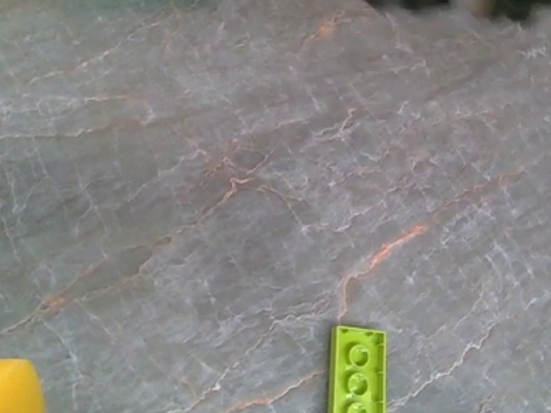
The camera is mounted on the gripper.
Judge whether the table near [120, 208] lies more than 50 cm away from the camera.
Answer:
no
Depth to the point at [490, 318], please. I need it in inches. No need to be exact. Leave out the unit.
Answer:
15
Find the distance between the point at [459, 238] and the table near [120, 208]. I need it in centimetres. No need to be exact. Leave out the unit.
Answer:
23
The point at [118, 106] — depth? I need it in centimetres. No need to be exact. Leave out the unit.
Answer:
35
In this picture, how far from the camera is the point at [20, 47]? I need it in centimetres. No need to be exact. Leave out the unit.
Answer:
35
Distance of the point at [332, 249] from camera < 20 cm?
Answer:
no
